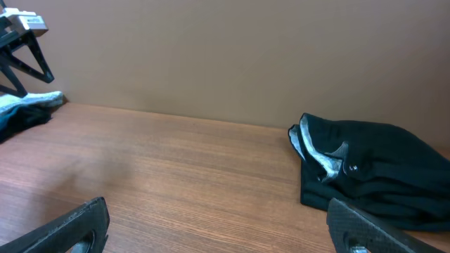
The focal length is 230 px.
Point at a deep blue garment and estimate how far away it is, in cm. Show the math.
Pixel: (27, 116)
Edge pixels: (16, 106), (26, 128)
Apparent size = √((26 - 16)² + (128 - 106)²) = 24 px
Actual size ≈ 6.0 cm
Distance = focal length · actual size / apparent size = 230 · 6.0 / 24 = 57.5 cm
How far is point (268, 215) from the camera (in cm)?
33.8
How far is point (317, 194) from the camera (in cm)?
35.7
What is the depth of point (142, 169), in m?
0.438
